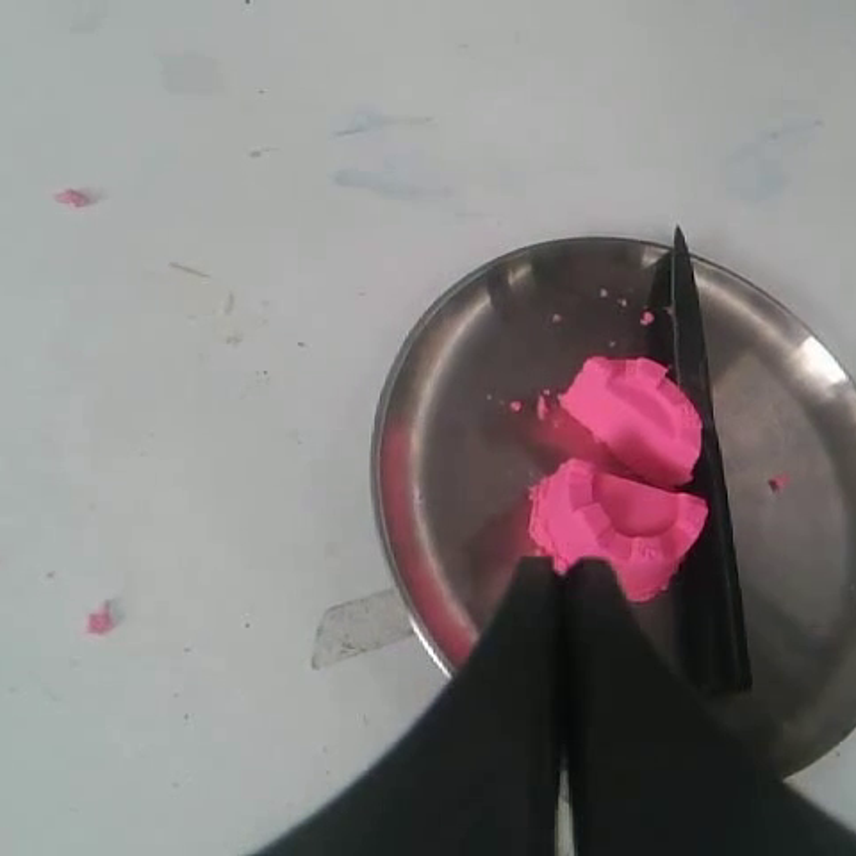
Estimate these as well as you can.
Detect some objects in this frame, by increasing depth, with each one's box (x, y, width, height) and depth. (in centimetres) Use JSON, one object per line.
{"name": "pink clay piece", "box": [86, 601, 30, 34], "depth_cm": 31.6}
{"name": "pink clay piece", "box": [528, 458, 180, 145], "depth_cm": 35.0}
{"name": "black plastic knife", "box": [647, 228, 106, 466], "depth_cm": 37.6}
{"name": "pink clay piece", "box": [560, 357, 141, 130], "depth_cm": 38.4}
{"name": "pink clay piece", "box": [54, 189, 41, 20], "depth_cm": 39.0}

